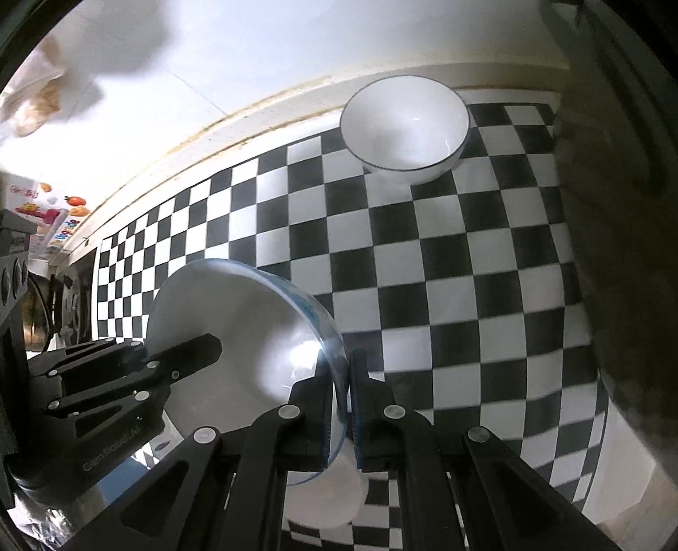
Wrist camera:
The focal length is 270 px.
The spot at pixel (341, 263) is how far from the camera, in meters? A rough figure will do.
0.27 m
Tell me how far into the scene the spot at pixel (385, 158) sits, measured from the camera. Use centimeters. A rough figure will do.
26 cm
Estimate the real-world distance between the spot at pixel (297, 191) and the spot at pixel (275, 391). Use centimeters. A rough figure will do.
22 cm
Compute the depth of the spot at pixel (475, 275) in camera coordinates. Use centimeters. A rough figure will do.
22 cm
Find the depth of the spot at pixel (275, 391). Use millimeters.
176 mm
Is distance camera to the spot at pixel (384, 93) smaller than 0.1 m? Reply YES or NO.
NO
